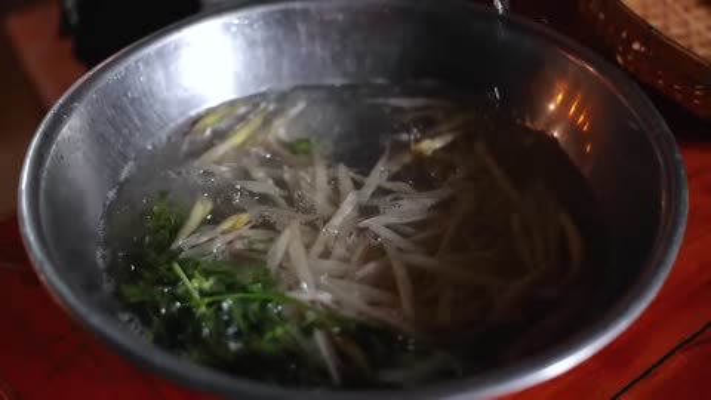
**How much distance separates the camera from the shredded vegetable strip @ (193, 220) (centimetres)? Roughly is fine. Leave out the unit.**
59

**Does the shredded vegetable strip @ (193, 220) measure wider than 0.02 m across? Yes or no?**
no

